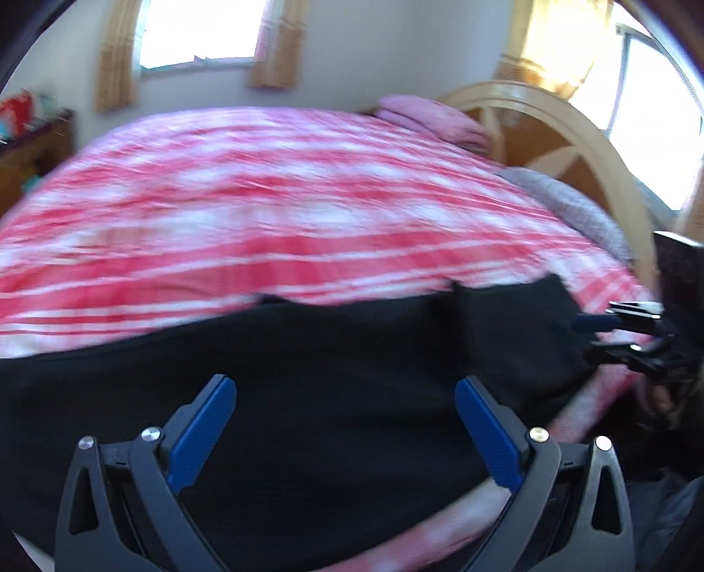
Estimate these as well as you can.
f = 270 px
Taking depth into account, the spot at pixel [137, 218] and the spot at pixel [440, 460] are fifteen inches apart.
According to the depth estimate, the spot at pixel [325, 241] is eleven inches from the camera.
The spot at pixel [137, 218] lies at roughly nine inches from the camera.
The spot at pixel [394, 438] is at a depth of six inches.
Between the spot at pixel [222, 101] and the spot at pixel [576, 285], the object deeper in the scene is the spot at pixel [222, 101].
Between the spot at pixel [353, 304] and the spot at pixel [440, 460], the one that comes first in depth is the spot at pixel [440, 460].
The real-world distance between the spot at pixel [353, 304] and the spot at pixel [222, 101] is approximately ninety inches.
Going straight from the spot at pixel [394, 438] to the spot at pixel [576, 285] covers sixteen inches.
